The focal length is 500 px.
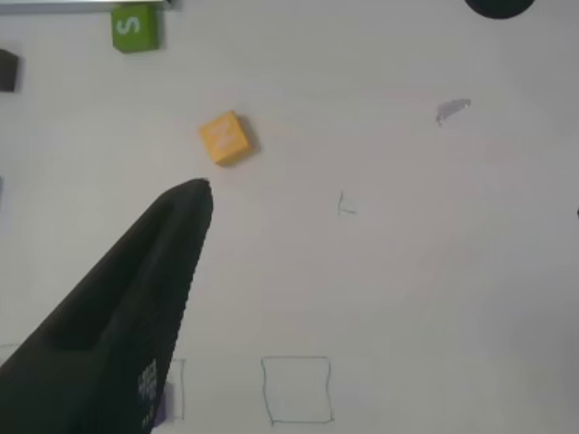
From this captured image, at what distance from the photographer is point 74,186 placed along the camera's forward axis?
1.347ft

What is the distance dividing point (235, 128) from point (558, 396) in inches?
11.72

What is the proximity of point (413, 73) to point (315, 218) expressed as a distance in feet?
0.42

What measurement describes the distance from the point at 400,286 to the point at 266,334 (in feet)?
0.34

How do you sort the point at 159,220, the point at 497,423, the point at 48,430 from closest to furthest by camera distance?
the point at 48,430 < the point at 159,220 < the point at 497,423

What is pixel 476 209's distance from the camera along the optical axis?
13.70 inches

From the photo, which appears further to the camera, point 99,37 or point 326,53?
point 99,37

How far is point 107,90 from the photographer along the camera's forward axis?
41.1 cm

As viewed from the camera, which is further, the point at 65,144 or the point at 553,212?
the point at 65,144

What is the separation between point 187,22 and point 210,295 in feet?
0.69

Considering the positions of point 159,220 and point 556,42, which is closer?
point 159,220

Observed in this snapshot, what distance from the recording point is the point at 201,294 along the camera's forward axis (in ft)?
1.26

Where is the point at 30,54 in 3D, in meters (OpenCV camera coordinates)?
(-0.203, -0.128, 0.426)

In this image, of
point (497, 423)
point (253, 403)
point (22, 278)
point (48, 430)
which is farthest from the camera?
point (22, 278)

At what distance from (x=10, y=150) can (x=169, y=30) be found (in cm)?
15.7

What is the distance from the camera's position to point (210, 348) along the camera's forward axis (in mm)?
380

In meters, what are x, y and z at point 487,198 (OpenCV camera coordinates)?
(0.143, -0.013, 0.347)

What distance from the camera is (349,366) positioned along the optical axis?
0.36 m

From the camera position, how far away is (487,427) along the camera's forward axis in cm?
33.6

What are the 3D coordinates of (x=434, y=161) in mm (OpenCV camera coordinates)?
(106, -41, 356)

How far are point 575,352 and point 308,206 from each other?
0.22 m

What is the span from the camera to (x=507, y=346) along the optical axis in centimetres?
33.7

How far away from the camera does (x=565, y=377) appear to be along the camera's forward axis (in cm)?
32.7
